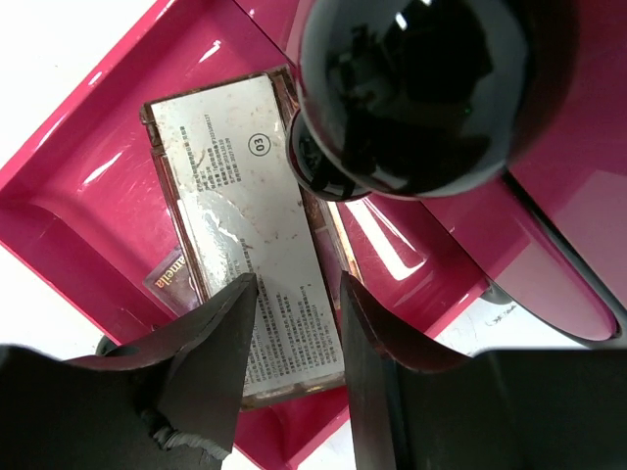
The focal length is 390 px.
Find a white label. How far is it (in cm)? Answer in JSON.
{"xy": [222, 134], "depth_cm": 14.2}
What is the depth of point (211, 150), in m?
0.14
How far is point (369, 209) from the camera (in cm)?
18.9
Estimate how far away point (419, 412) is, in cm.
5.1
